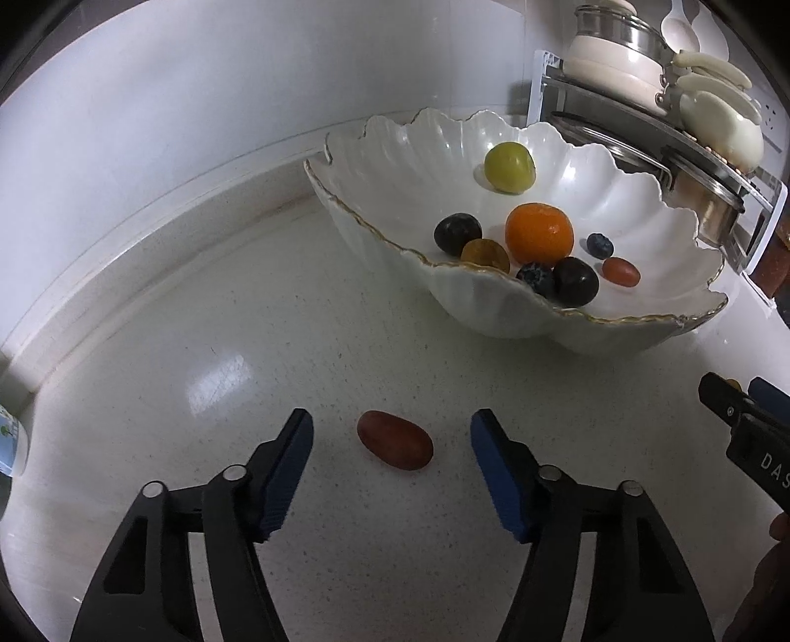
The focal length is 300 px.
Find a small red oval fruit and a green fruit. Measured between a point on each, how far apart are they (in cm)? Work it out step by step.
Small red oval fruit: at (399, 442), depth ~ 10.9 cm
Green fruit: at (508, 166), depth ~ 21.4 cm
Offset in the image plane ~ 20.7 cm
Depth offset = 21.4 - 10.9 = 10.5 cm
Straight-line distance = sqrt(offset in the image plane**2 + depth offset**2) = sqrt(20.7**2 + 10.5**2) = 23.2 cm
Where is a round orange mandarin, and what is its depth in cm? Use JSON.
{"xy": [538, 232], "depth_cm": 15.1}
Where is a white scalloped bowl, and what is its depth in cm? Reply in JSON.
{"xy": [385, 185], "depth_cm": 20.8}
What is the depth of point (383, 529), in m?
0.100
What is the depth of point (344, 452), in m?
0.120
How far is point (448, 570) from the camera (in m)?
0.087
